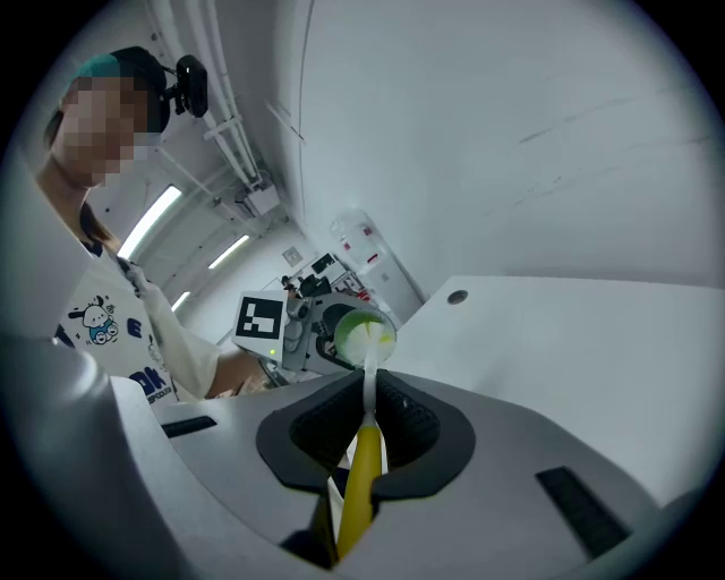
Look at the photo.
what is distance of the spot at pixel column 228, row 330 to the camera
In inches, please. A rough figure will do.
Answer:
165 inches.
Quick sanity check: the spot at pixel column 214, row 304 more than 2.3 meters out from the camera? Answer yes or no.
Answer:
Yes.
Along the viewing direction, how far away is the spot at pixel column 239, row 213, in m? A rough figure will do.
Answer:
2.88 meters.
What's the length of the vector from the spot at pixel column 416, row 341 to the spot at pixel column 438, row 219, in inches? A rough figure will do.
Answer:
23 inches.
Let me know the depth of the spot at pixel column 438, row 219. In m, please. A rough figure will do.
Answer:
0.75 meters.
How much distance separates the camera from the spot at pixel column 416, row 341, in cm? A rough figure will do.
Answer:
46 centimeters.
